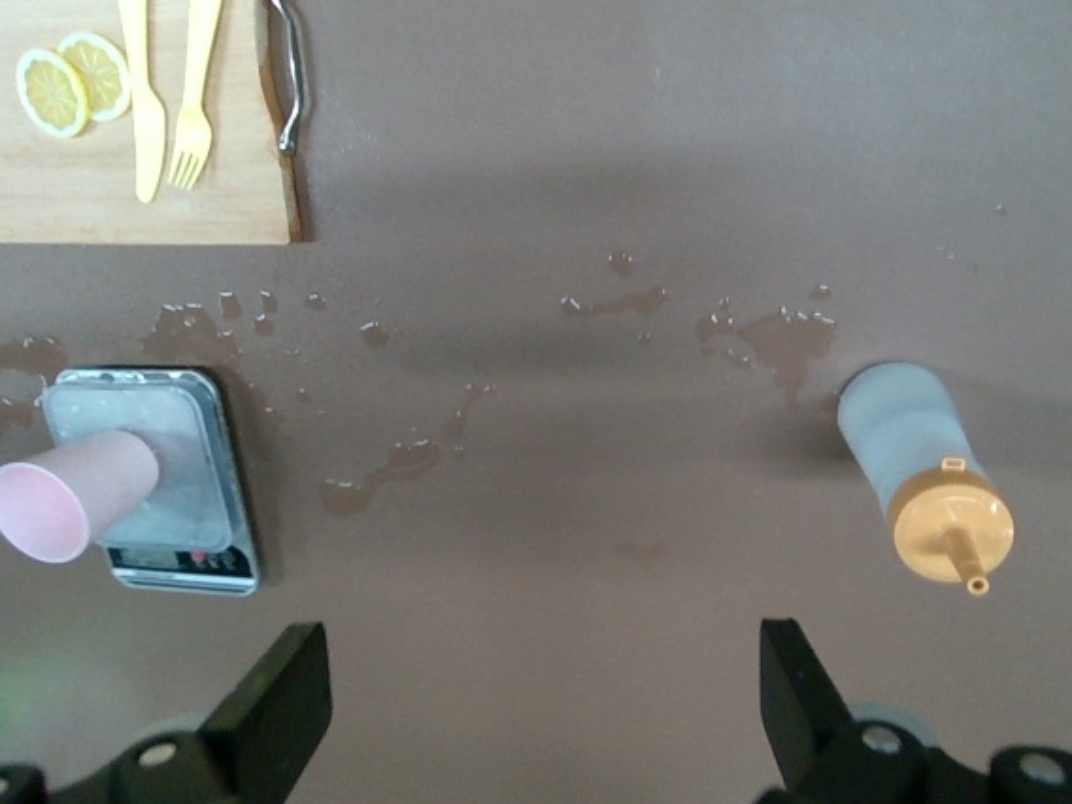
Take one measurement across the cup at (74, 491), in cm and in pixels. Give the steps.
Physical span ≈ 7.2 cm
Edges: (60, 448), (92, 543)
Apparent span = √((92 − 60)² + (543 − 448)²) = 100 px
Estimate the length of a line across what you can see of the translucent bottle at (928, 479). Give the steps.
Physical span ≈ 5.0 cm
Edges: (880, 505), (972, 457)
Apparent span = √((972 − 880)² + (505 − 457)²) = 104 px
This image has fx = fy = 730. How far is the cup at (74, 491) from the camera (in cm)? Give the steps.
Distance = focal length × physical span / apparent span = 730 × 7.2 / 100 = 52.6 cm
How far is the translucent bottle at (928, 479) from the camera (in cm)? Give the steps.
Distance = focal length × physical span / apparent span = 730 × 5.0 / 104 = 35.1 cm
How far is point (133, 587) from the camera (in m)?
0.678
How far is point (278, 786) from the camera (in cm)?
12.6
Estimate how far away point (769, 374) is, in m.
0.497
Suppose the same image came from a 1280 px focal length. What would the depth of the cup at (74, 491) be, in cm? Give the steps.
Distance = focal length × physical span / apparent span = 1280 × 7.2 / 100 = 92.2 cm
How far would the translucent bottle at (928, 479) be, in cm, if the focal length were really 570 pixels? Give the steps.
Distance = focal length × physical span / apparent span = 570 × 5.0 / 104 = 27.4 cm
